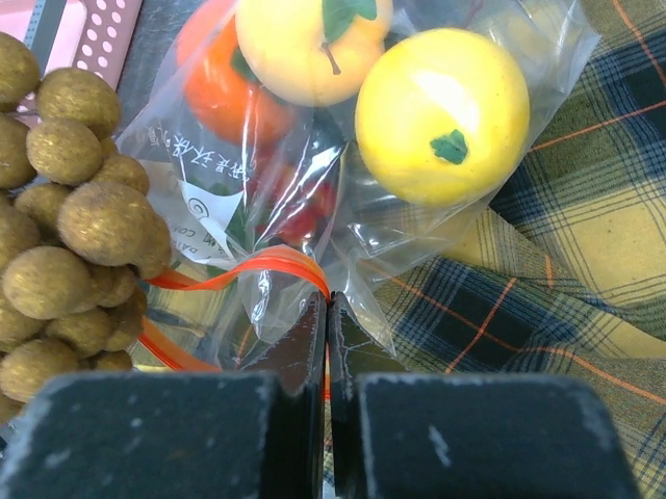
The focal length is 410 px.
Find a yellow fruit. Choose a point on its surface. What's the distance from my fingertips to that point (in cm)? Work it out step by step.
Where the fingertips would meet: pixel (327, 296), depth ~ 14.9 cm
Yellow fruit: pixel (442, 108), depth ~ 15.4 cm
Forward = object depth - fingertip depth = 15.4 - 14.9 = 0.5 cm
Right of the fingertips ~ 4.3 cm
Down from the fingertips ~ -7.1 cm
Distance = sqrt(forward**2 + right**2 + down**2) = sqrt(0.5**2 + 4.3**2 + (-7.1)**2) = 8.3 cm
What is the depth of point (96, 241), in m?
0.114
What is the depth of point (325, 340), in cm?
10.1
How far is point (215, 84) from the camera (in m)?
0.193
